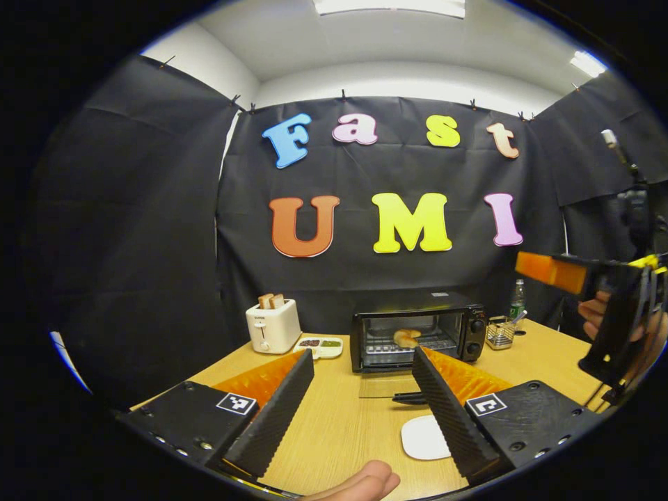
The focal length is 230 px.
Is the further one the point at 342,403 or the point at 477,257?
the point at 477,257

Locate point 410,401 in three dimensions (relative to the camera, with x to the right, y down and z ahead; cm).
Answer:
(12.6, 31.2, 29.8)

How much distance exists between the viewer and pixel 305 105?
98.3cm

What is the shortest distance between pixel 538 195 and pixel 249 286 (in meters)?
1.46

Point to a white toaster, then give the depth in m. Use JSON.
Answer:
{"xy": [273, 325], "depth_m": 0.595}

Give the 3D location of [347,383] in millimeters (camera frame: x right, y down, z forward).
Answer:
(19, 349, 429)

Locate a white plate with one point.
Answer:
(425, 438)

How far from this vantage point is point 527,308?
68.3 centimetres

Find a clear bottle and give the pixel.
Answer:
(517, 300)

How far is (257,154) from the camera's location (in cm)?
97.9

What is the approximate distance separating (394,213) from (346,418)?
0.82 metres

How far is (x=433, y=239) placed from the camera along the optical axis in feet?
2.78

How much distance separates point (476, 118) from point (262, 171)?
3.908ft

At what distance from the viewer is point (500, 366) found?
361 millimetres

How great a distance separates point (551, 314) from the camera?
2.116 ft

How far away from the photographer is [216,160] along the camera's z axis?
879 mm

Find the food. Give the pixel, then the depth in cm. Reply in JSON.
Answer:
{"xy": [406, 337], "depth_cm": 51.6}

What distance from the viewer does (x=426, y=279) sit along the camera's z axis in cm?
83.3

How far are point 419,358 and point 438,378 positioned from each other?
34 millimetres

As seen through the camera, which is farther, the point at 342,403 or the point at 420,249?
the point at 420,249

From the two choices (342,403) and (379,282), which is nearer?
(342,403)

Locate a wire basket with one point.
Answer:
(500, 332)

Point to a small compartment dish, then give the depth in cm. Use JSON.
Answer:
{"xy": [319, 346], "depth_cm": 64.2}
